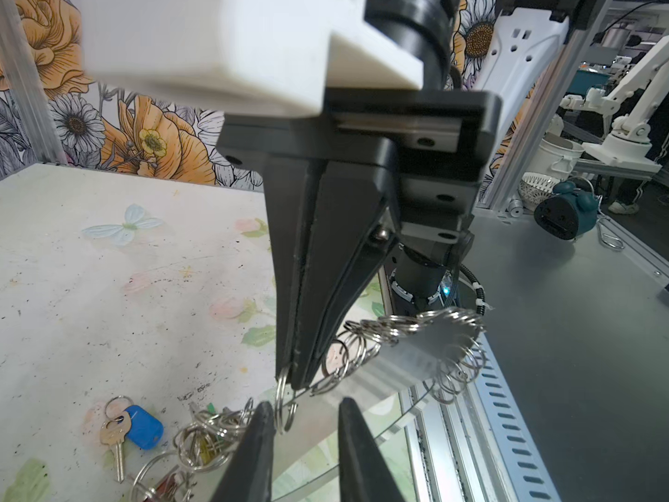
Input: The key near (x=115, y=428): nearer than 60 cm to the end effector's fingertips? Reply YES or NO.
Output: YES.
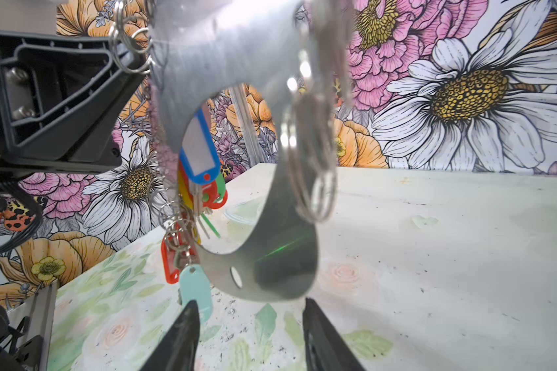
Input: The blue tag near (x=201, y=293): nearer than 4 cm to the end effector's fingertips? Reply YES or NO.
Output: YES.
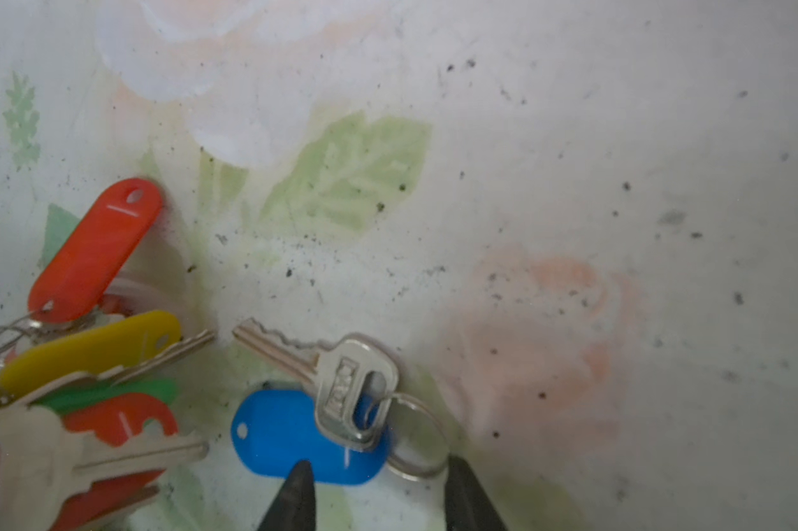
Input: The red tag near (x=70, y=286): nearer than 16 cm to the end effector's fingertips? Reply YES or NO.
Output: YES.
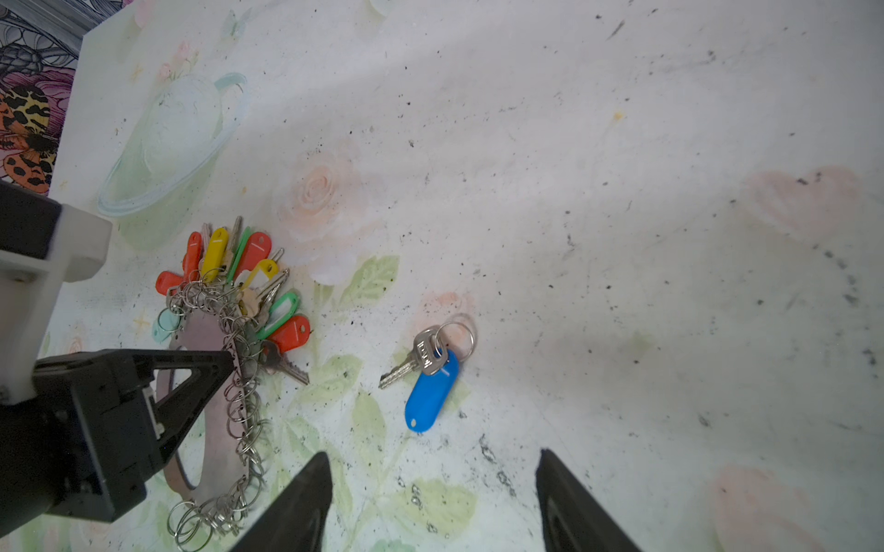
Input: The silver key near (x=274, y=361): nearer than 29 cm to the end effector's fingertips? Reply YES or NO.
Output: YES.
